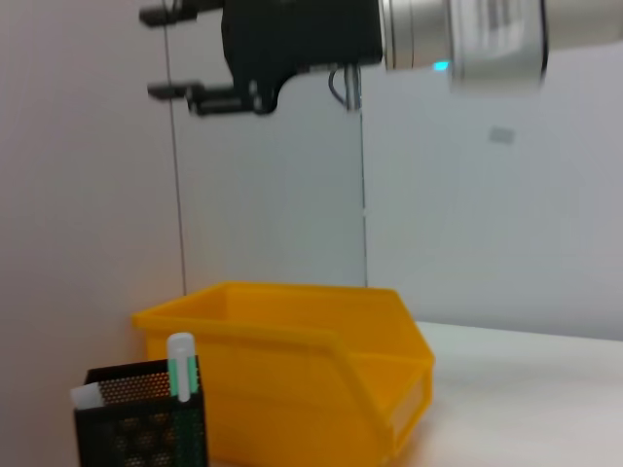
Query: what's the real distance the spot at pixel <111, 357> to the spot at pixel <87, 90>
(in cm)
Result: 21.3cm
Query: Which is nearer to the camera, would you say: the spot at pixel <442, 300> or the spot at pixel <203, 262>?
Result: The spot at pixel <203, 262>
Query: nearer the camera? the spot at pixel <111, 357> or the spot at pixel <528, 186>
Result: The spot at pixel <111, 357>
Query: Find the distance between the spot at pixel <293, 390> and the camera. (in cm)
Result: 43.5cm
Query: Of the spot at pixel <338, 85> and the spot at pixel <87, 90>, which sits deeper in the scene?
Result: The spot at pixel <338, 85>
Query: If I drew a straight line from the spot at pixel <338, 85> to the spot at pixel <442, 300>, how long would it be in cm?
Result: 34.2cm
